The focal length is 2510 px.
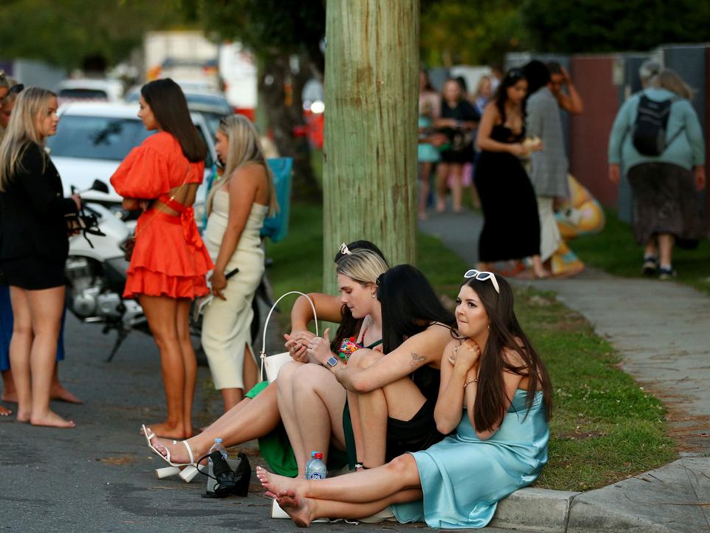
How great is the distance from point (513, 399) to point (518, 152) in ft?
35.2

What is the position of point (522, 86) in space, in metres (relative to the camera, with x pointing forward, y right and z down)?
(21.06, 1.41, -1.51)

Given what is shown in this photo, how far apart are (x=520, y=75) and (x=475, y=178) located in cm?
132

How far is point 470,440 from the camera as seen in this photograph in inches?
425

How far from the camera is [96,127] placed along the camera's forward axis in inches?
1061

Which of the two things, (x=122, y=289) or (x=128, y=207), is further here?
(x=122, y=289)

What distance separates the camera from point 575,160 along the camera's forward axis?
40.9 meters

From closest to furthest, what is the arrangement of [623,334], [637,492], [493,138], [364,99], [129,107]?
1. [637,492]
2. [364,99]
3. [623,334]
4. [493,138]
5. [129,107]

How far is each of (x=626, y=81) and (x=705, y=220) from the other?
14.5 ft

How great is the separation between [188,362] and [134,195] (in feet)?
4.14

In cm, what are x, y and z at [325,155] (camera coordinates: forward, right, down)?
(1372, -16, -61)

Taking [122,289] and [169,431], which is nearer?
[169,431]

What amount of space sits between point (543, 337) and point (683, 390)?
3194mm

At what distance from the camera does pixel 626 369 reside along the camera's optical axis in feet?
49.4

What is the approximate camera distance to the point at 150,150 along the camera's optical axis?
1350 cm

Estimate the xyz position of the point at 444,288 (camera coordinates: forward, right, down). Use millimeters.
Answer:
(21420, 762, 187)

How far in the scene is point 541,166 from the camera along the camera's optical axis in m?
22.6

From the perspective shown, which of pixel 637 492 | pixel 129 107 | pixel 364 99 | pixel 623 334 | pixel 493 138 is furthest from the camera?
pixel 129 107

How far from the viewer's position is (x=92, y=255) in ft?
57.0

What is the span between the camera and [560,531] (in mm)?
10422

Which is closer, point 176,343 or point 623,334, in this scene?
point 176,343

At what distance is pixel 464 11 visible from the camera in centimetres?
7014

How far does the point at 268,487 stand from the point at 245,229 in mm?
4196
